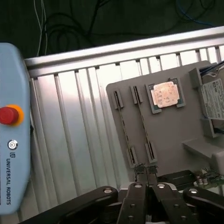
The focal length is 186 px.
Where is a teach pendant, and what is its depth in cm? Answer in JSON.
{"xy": [3, 128], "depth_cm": 31.0}
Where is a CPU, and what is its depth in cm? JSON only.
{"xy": [165, 94], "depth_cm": 33.9}
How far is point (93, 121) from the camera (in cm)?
35.6
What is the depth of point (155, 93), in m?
0.338
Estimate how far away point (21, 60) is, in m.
0.317
